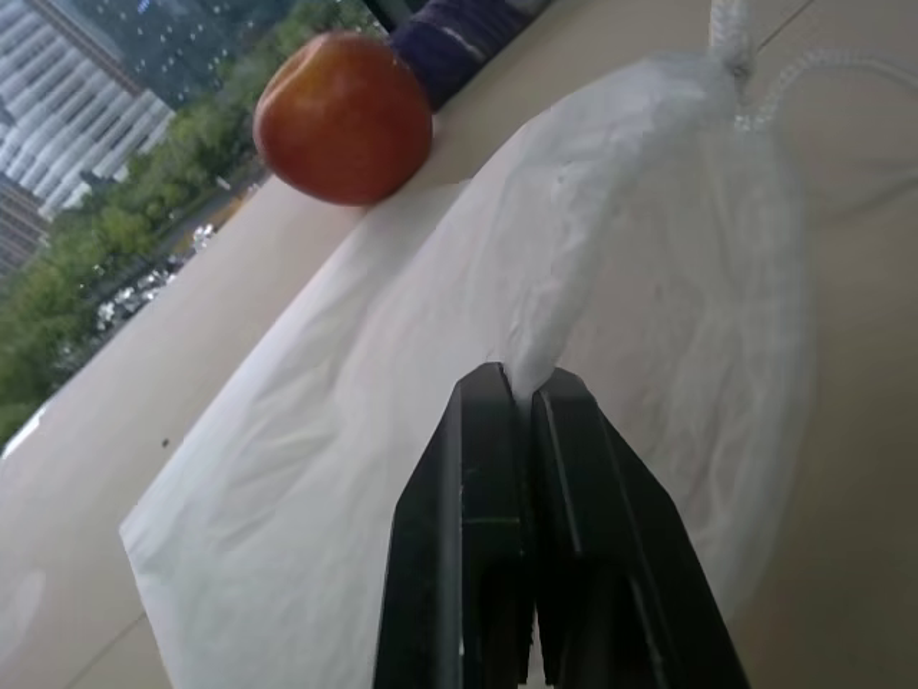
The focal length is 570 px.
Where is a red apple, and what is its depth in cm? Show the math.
Position in the image: (342, 114)
Opposite edges: (285, 182), (404, 63)
Size in the image = √((404 - 285)² + (182 - 63)²) = 168 px
Actual size ≈ 8.5 cm
Distance from the camera = focal length × actual size / size in the image = 570 × 8.5 / 168 = 28.8 cm
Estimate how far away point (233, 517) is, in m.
0.186
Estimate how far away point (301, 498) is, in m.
0.178
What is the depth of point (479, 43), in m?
0.313
